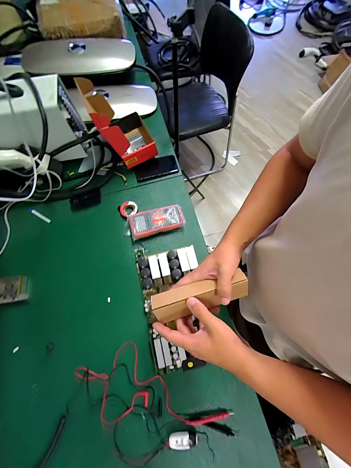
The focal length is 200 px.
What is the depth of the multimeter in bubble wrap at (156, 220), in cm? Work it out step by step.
Edges: (130, 229), (183, 214)
Actual size ~ 19.1 cm
Apparent size = sqrt((183 - 130)**2 + (229 - 214)**2) = 55 px
Distance = focal length * actual size / apparent size = 200 * 19.1 / 55 = 69.5 cm
